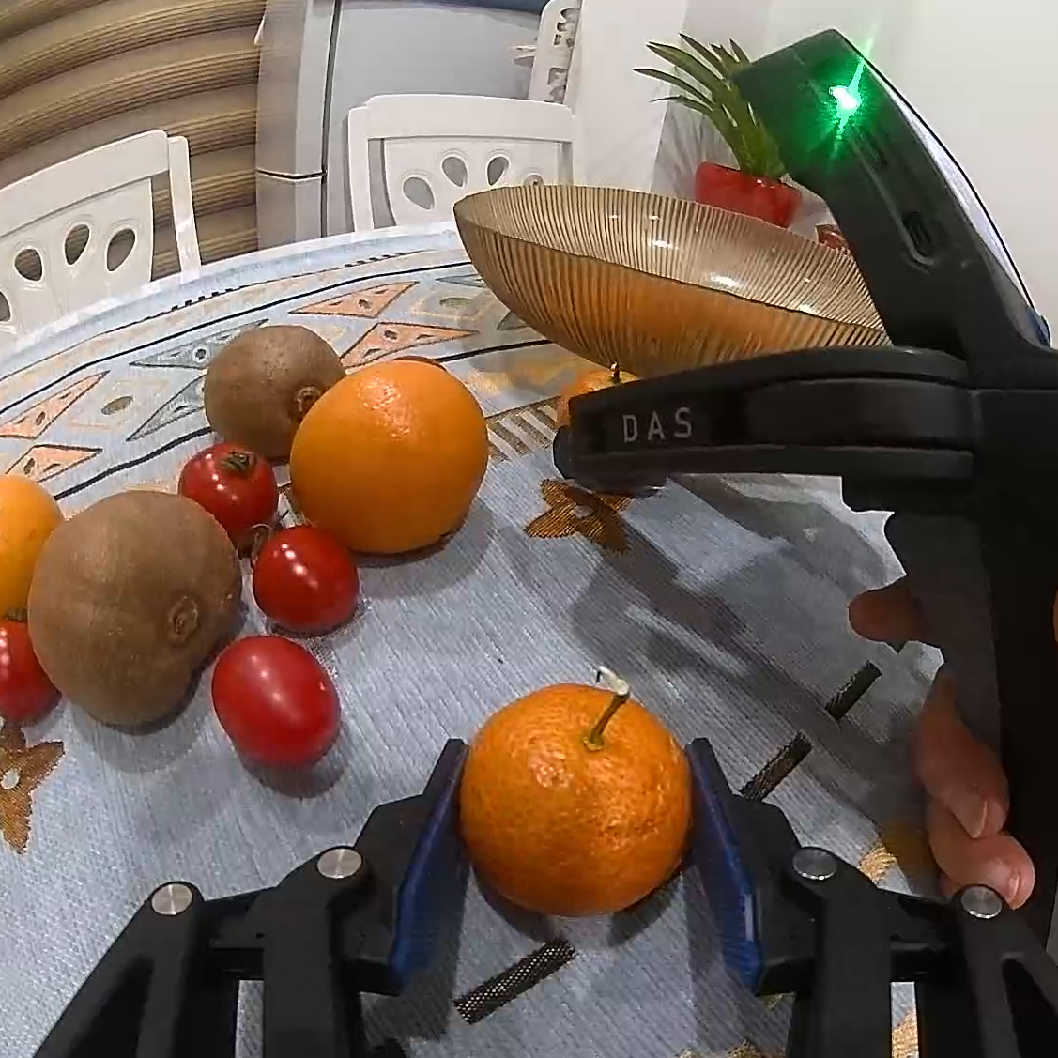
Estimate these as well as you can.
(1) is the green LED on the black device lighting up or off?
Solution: lit, with a bright glare
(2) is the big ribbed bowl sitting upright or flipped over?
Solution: upright
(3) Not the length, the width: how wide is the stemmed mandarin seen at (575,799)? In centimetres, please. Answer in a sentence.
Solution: The stemmed mandarin seen at (575,799) is approximately 4.3 cm in width.
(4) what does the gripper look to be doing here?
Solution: It looks to be picking up or placing a small orange citrus fruit on the table.
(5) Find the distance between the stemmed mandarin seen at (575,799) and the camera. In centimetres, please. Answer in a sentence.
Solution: The depth at the stemmed mandarin seen at (575,799) is 9.1 cm.
